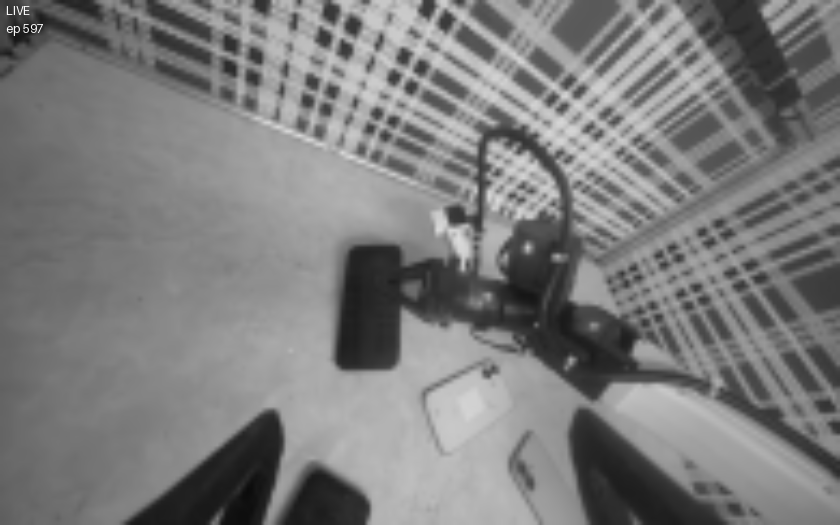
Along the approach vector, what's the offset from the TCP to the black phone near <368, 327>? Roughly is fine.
~24 cm
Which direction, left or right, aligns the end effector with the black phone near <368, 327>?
left
